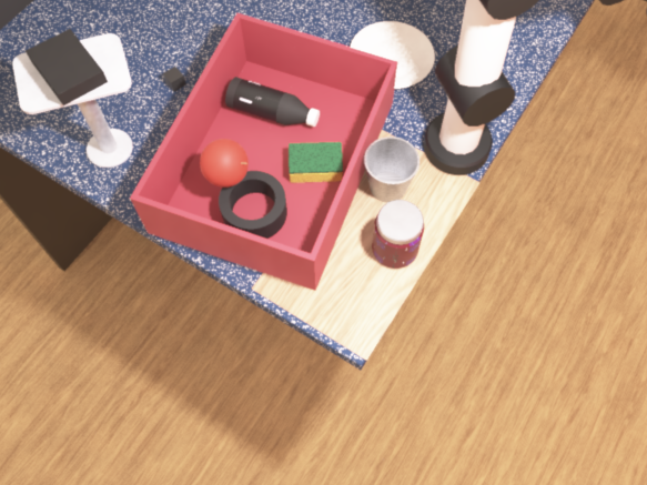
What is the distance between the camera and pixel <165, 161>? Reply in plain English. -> Pixel <165, 161> lies at roughly 1172 millimetres from the camera.
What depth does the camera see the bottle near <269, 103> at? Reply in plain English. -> In this image, the depth of the bottle near <269, 103> is roughly 1267 millimetres.
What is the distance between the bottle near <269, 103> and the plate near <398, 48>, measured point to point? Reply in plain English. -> As the crow flies, the bottle near <269, 103> to the plate near <398, 48> is 302 millimetres.
